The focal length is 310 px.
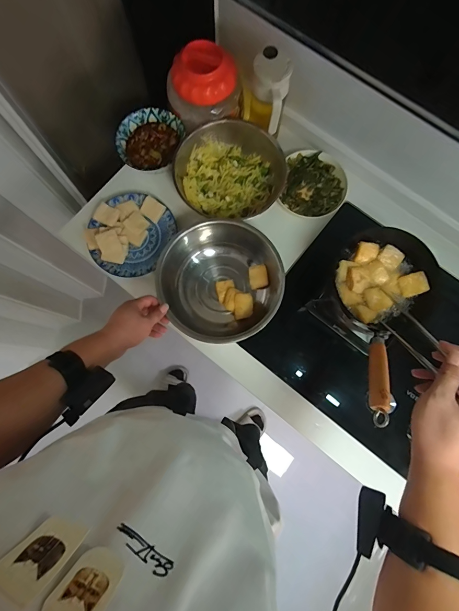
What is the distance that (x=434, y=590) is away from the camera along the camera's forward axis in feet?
1.04

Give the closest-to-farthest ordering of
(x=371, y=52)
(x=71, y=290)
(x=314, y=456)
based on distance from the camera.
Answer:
(x=371, y=52)
(x=71, y=290)
(x=314, y=456)

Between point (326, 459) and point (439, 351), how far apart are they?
4.206 ft

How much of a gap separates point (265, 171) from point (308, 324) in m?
0.40

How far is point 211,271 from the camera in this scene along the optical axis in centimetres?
74.8

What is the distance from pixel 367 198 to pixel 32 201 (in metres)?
1.03

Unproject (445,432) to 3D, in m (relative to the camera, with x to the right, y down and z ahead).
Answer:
(0.238, 0.140, 0.346)

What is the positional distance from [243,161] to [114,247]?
0.38 meters

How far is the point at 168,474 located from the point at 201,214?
581 millimetres

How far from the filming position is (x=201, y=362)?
173.1cm

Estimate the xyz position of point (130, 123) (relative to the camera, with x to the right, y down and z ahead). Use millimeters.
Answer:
(-235, -434, 749)

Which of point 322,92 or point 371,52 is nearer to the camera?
point 371,52

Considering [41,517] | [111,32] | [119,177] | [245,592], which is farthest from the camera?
[111,32]

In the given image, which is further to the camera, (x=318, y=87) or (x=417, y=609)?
(x=318, y=87)

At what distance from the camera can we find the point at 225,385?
1687mm

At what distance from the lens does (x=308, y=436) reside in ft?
2.43

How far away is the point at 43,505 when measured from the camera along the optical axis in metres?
0.23

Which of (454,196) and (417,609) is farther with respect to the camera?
(454,196)

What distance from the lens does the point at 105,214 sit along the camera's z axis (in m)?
0.73

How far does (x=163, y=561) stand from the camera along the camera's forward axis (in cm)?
23.6

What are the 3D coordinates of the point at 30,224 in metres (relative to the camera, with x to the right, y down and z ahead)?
(-0.637, -0.258, 1.004)

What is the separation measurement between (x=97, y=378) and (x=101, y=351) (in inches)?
2.03

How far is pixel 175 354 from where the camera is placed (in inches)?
68.27
